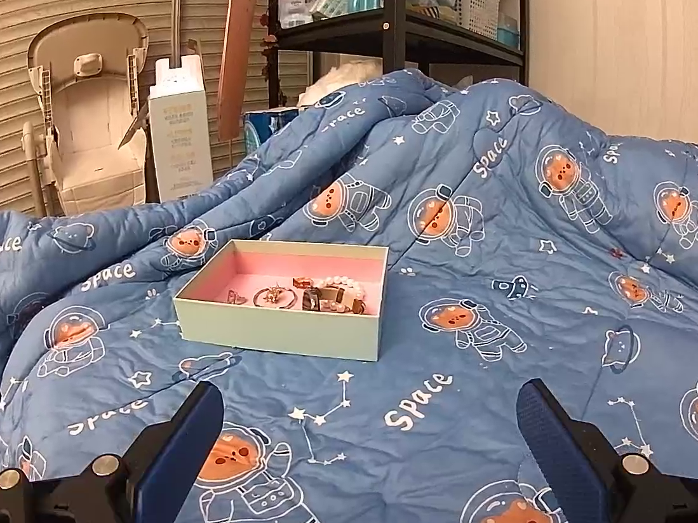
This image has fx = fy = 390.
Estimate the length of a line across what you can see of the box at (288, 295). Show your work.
Real size ≈ 21.7 cm
Endpoints: (184, 286), (381, 304)
Size in pixels = √((381 - 184)² + (304 - 286)²) = 198 px
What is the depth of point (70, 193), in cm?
99.3
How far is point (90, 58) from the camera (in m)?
0.953
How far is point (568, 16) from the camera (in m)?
1.061
